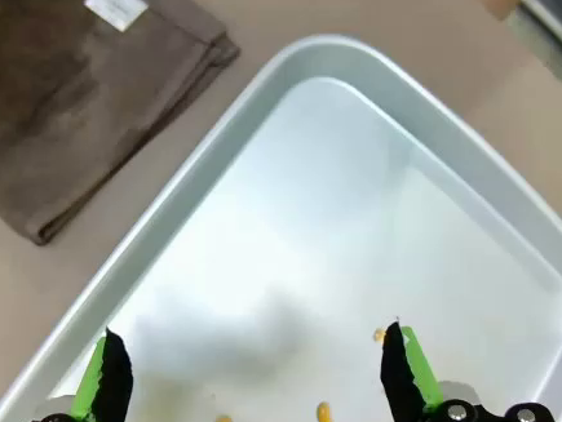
Judging by depth only, is the silver tray at (494, 204) nearer to the viewer than the point at (67, 149)? (Y/N) N
the point at (468, 421) or the point at (217, 345) nearer to camera the point at (468, 421)
Camera distance of the point at (287, 146)? 0.264 m
If you measured straight from the point at (384, 34) to the silver tray at (494, 204) with a ruler, what would you get? 0.133 m
How far are the point at (67, 149) and the point at (25, 305) from each other? 0.087 m
The point at (384, 34) — depth? 0.296 m
is the point at (25, 305) closer than 0.5 m to the camera
(Y/N) Y
From where this photo was taken, how far away is the point at (149, 413)? 0.225 m
